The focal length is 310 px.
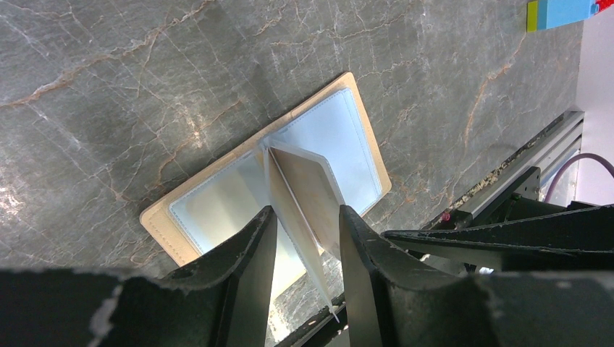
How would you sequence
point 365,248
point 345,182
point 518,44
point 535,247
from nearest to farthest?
point 365,248 < point 535,247 < point 345,182 < point 518,44

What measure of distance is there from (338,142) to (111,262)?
0.476 feet

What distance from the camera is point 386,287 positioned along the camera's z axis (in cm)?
6.2

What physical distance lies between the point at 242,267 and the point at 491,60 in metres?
0.356

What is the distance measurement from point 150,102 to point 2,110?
0.053m

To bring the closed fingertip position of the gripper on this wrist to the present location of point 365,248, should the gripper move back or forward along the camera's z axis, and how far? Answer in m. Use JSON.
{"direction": "back", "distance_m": 0.055}

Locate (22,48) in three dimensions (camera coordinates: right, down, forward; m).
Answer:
(-0.112, -0.049, 0.121)

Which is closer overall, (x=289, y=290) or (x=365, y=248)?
(x=365, y=248)

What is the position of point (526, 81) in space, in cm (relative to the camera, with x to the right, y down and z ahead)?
(27.0, -11.8, 39.1)

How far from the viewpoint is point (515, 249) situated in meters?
0.139

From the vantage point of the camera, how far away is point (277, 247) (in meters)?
0.207

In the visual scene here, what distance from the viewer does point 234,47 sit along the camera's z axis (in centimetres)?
16.9

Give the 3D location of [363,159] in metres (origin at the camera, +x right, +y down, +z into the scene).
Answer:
(0.037, -0.011, 0.227)

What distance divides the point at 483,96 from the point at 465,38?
2.81 inches

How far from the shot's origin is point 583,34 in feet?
1.583

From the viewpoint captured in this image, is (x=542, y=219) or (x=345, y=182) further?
(x=345, y=182)

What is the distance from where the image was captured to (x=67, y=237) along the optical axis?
5.54 inches

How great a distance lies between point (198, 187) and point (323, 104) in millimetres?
92

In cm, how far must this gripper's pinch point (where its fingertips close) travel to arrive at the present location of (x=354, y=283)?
5.6

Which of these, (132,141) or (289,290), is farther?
(289,290)

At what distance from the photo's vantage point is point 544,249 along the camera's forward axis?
0.132 meters

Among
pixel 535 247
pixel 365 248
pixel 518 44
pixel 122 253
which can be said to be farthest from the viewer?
pixel 518 44

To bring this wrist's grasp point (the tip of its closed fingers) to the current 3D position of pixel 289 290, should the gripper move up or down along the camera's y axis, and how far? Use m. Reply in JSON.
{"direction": "down", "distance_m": 0.065}

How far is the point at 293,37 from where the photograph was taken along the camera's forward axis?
18.8 cm

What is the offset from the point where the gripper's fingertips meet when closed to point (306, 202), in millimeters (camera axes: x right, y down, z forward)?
(-1, -3, 25)

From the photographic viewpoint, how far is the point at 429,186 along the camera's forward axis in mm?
306

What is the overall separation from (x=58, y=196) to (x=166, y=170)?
0.046 metres
